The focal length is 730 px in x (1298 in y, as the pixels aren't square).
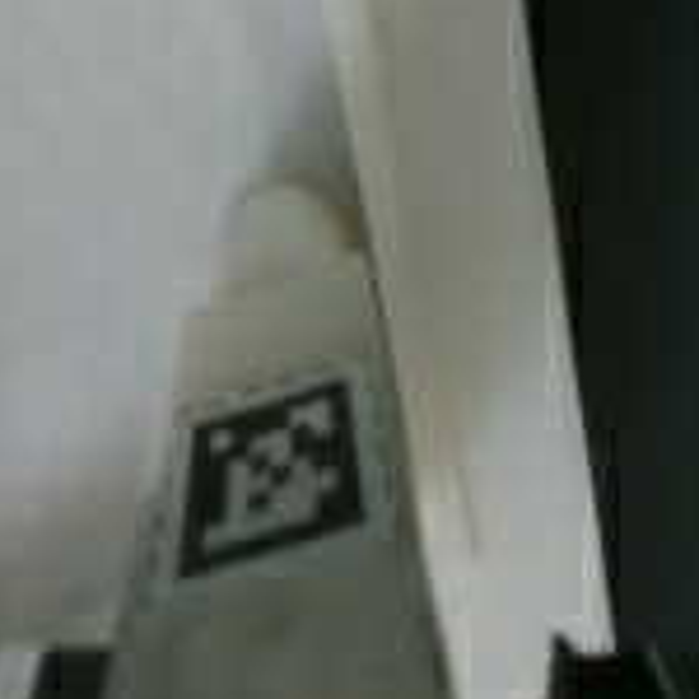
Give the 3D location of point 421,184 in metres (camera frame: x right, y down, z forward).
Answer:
(0.011, -0.015, 0.115)

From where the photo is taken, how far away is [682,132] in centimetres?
14.7

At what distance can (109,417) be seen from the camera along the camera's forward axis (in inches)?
5.80

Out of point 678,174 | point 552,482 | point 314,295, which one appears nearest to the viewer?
point 314,295

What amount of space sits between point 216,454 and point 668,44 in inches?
4.02

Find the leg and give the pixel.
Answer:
(286, 472)

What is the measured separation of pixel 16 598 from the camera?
0.154 metres

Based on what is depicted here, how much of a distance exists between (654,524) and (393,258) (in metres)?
0.081

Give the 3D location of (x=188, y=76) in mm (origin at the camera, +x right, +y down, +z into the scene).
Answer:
(-30, -28, 134)

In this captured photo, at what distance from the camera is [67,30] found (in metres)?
0.130

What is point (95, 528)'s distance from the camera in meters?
0.152

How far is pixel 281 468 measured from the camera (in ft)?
0.268

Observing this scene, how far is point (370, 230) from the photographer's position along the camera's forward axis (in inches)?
4.56

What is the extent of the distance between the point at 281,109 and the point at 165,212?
0.083ft

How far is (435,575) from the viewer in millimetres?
129

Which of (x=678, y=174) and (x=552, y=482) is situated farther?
(x=678, y=174)

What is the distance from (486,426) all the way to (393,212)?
26mm
